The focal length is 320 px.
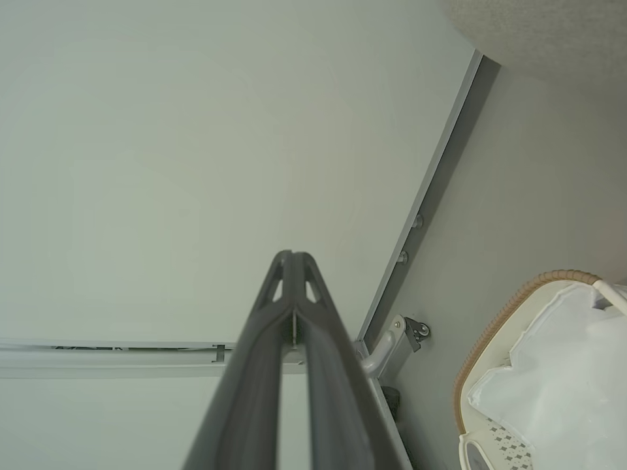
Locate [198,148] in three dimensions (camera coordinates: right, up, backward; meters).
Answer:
(-0.218, 0.164, -0.587)

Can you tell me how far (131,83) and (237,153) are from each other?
21.2cm

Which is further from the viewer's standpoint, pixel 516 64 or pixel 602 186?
pixel 602 186

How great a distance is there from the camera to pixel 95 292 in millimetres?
697

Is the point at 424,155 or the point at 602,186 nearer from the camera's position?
the point at 602,186

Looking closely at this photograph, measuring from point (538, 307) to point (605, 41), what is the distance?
0.32 metres

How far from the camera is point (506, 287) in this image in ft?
1.96

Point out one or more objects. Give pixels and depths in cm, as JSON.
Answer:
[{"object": "basket", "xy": [511, 307], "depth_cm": 41.3}]

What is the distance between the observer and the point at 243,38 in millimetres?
511

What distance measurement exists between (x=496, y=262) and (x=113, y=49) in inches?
29.78

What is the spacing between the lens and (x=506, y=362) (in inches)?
18.00

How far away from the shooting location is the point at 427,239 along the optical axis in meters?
0.83

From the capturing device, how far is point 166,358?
2.623 ft

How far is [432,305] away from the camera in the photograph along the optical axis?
2.585 ft

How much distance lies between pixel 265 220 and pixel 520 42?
1.766 feet

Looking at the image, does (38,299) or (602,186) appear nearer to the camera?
(602,186)

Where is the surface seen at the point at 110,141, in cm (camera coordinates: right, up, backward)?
(-36.5, 16.8, -53.9)

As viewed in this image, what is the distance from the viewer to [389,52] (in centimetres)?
56.8
